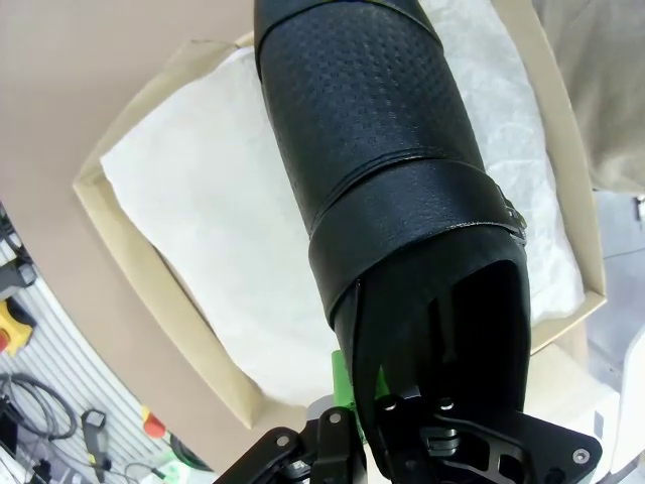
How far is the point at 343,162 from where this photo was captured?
0.336ft

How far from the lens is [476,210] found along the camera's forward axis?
9.2 cm

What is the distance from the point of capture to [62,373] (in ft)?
1.853

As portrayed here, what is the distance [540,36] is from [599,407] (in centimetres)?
41.1

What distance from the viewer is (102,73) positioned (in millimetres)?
282

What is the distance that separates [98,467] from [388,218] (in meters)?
1.010

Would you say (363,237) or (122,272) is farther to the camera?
(122,272)

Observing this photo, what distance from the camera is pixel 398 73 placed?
102mm

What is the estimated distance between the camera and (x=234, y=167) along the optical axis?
0.248 metres

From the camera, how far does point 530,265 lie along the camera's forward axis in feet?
0.899

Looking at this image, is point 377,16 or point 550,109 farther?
point 550,109

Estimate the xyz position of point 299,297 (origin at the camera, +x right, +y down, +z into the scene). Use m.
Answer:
(-0.027, 0.031, 0.318)

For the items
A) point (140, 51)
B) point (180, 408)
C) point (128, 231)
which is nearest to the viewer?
point (140, 51)

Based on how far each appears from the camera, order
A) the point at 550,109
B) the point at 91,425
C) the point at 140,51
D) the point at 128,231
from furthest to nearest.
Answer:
the point at 91,425, the point at 128,231, the point at 140,51, the point at 550,109

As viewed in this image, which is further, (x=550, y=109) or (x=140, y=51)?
(x=140, y=51)

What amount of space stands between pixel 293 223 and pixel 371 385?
190 mm

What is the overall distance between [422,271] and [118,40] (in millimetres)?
370

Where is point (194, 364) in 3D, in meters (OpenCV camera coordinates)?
(-0.159, 0.119, 0.394)

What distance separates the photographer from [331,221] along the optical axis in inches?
4.10

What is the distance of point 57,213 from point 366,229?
399mm

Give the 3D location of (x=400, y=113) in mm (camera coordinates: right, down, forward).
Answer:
(21, -44, 100)

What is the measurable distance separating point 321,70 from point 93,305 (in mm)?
411

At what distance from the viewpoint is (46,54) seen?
0.262 meters
